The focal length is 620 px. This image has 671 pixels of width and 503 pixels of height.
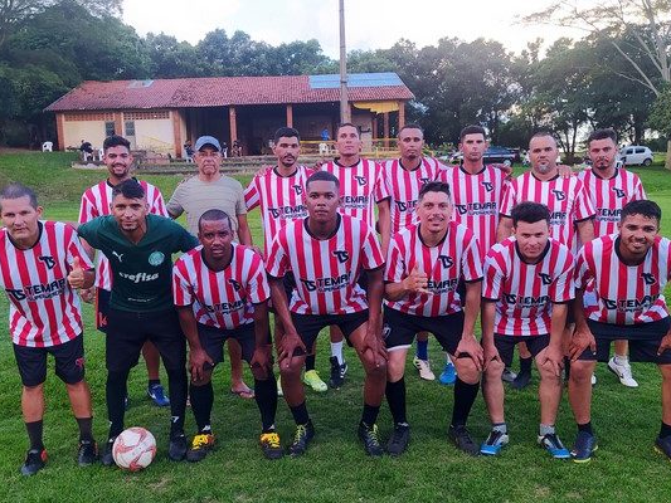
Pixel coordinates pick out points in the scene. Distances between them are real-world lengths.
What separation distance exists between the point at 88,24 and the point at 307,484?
37.3 metres

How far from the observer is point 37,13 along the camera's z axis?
33899 mm

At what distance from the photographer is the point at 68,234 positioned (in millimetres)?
4220

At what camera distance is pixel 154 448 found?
13.6 feet

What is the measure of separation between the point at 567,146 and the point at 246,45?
2705cm

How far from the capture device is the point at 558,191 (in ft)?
18.0

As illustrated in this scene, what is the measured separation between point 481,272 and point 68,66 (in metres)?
40.9

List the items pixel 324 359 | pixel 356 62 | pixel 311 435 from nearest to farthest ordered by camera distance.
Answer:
1. pixel 311 435
2. pixel 324 359
3. pixel 356 62

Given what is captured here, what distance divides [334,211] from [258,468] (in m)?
1.77

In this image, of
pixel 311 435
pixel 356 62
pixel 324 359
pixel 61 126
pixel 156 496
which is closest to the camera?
pixel 156 496

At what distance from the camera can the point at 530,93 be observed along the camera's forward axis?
47.4 metres

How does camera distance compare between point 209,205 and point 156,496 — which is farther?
point 209,205

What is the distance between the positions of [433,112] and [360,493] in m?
47.6

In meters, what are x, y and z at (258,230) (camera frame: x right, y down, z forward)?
(-1.98, -0.54, 15.88)

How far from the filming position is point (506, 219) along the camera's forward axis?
5600mm

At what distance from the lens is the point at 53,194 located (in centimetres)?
2696

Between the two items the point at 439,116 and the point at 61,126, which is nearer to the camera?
the point at 61,126

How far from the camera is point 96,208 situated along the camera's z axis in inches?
198

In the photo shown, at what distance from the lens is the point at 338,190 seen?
165 inches

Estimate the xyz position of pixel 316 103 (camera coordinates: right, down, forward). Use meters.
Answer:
(-1.11, -8.64, 36.05)

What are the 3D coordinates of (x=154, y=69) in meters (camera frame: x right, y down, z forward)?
(-14.45, -14.50, 48.86)

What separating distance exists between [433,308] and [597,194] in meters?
2.18

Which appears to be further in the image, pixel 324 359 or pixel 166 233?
pixel 324 359
